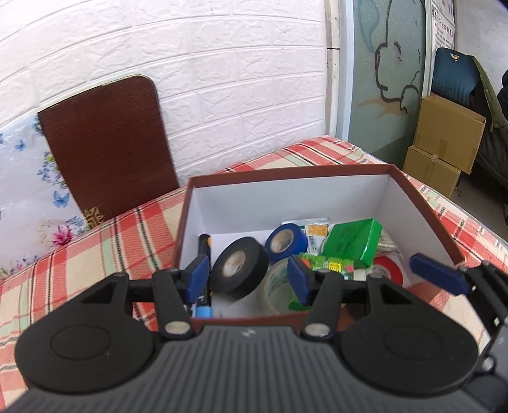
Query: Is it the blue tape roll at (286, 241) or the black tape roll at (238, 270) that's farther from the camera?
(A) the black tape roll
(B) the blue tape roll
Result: (B)
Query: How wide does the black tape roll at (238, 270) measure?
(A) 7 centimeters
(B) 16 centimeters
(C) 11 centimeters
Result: (A)
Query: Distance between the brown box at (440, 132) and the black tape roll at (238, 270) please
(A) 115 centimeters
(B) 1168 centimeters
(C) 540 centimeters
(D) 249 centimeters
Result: (A)
